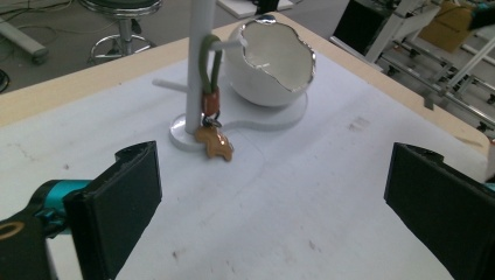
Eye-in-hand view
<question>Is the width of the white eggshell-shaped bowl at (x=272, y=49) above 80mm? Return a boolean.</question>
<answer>True</answer>
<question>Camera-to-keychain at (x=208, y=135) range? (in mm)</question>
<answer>319mm</answer>
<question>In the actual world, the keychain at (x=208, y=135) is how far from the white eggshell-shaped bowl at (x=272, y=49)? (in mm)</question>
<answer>183mm</answer>
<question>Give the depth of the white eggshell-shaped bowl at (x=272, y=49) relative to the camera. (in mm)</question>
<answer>400mm</answer>
